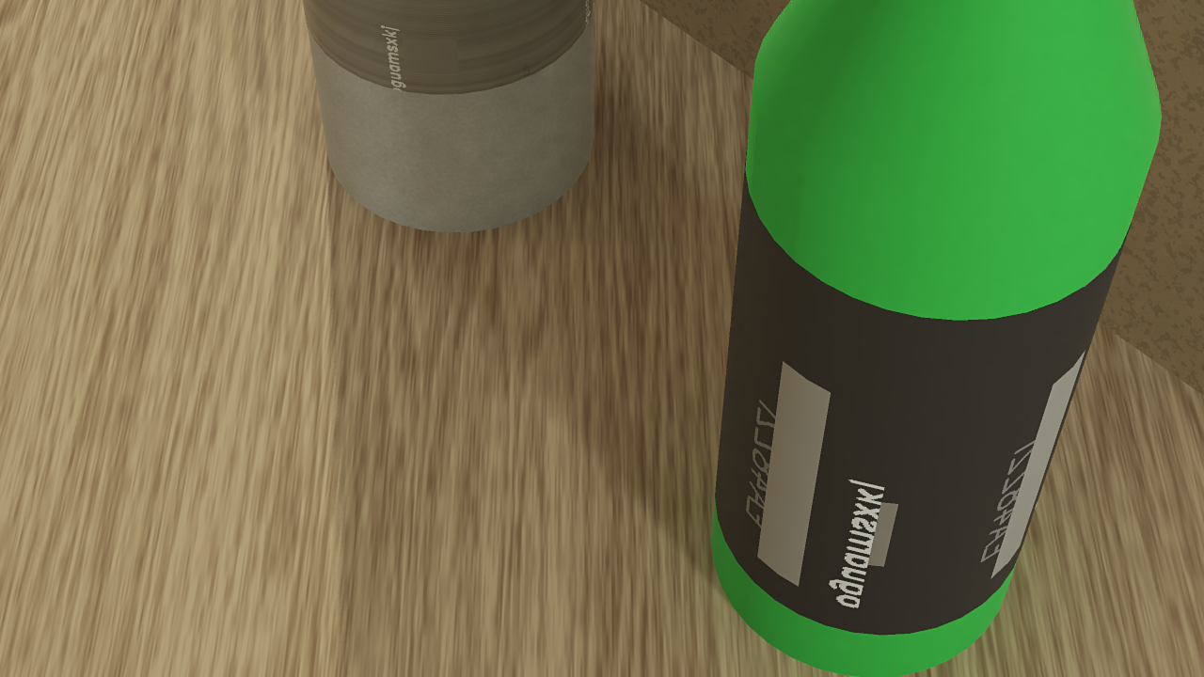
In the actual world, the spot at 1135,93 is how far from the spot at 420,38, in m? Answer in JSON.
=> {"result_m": 0.154}
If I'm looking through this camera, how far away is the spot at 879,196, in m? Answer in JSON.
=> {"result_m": 0.230}
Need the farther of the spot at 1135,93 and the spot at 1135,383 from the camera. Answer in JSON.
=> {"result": "spot at 1135,383"}
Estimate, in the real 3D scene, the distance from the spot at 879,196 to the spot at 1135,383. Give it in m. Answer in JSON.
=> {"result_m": 0.151}
